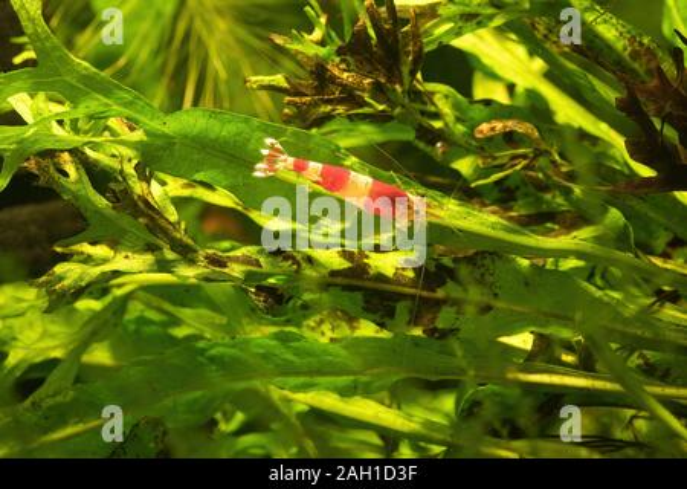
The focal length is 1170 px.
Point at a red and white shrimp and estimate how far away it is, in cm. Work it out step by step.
Location: (338, 182)
Edges: (261, 152), (414, 207)
Span in the image = √((414 − 261)² + (207 − 152)²) = 163 px
True span ≈ 2.1 cm
Depth = focal length × true span / span in the image = 1170 × 2.1 / 163 = 15.1 cm
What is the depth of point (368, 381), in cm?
15.9
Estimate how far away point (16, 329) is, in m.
0.191
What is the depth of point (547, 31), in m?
0.171
